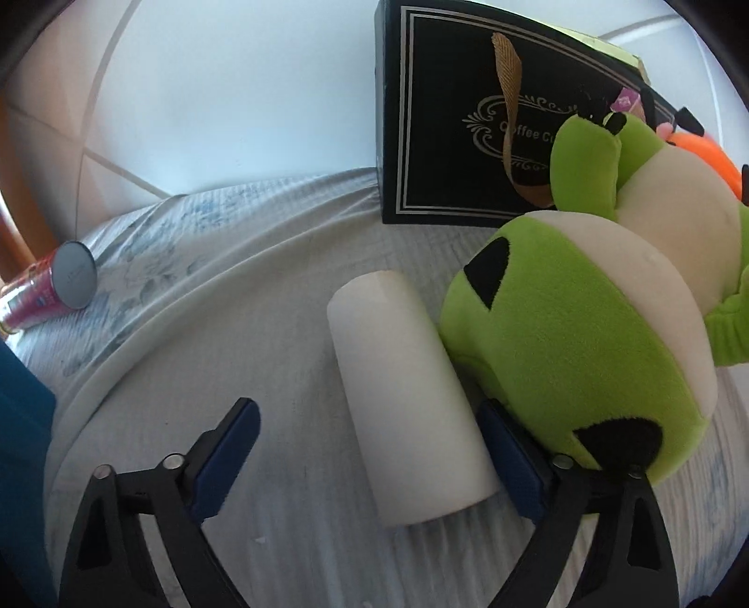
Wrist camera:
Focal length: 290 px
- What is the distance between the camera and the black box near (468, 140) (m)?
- about 0.160 m
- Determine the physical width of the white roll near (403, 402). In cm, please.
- about 4.2 cm
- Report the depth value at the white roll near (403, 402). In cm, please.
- about 9.3 cm
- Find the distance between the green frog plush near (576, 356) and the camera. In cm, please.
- about 6.2 cm
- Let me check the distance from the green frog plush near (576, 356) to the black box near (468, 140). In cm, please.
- about 16.5 cm
